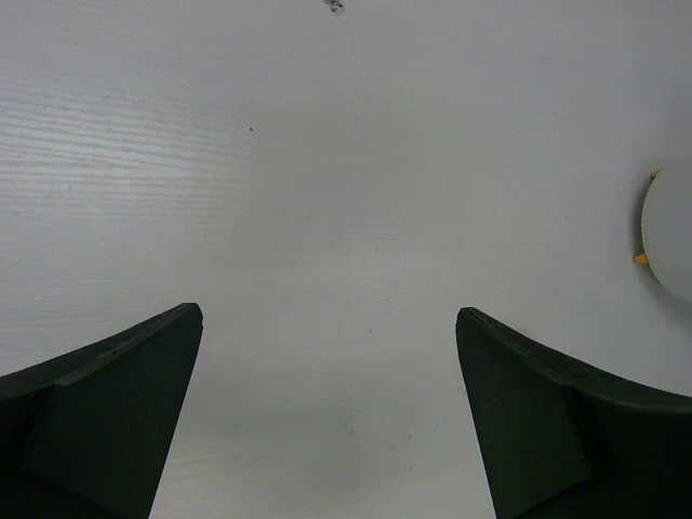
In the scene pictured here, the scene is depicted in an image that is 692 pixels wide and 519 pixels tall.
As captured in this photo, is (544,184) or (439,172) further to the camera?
(544,184)

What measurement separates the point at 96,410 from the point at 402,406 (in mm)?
258

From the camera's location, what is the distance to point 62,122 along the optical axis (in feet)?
0.808

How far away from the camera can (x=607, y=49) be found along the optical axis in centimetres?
40.1

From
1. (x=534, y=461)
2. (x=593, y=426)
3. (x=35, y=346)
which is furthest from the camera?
(x=35, y=346)

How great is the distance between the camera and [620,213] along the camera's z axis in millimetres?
400

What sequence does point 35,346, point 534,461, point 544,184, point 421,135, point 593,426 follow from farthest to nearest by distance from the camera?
point 544,184, point 421,135, point 35,346, point 534,461, point 593,426

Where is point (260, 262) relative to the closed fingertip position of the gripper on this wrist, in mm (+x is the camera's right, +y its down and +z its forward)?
(-49, -20, 134)

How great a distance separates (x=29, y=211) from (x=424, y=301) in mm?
263

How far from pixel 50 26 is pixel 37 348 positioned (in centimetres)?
18.8

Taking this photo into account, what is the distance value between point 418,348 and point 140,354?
245 millimetres

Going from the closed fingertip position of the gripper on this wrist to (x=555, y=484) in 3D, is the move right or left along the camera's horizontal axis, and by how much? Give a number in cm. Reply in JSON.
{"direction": "right", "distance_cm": 4.7}

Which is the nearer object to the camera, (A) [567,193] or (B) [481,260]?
(B) [481,260]

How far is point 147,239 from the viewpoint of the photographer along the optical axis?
26.0cm

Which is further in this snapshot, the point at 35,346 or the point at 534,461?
the point at 35,346

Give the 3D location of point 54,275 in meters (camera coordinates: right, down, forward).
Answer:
(-0.167, 0.005, 0.243)

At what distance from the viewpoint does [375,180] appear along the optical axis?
31.4cm

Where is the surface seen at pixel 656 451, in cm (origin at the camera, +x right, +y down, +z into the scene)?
(4.2, 2.4, 5.5)

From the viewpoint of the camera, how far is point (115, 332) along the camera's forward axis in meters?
0.252

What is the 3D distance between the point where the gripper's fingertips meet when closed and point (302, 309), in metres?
0.144

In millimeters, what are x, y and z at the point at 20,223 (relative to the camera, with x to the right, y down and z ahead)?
(-183, -24, 238)

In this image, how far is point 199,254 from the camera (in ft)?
0.886

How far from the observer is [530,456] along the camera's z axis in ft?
0.299

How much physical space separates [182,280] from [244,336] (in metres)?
0.054

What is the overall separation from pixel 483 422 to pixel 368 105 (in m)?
0.254

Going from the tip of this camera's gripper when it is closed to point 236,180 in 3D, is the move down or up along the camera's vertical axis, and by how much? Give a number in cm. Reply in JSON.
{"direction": "up", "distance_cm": 7.4}

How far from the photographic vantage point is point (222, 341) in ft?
0.896
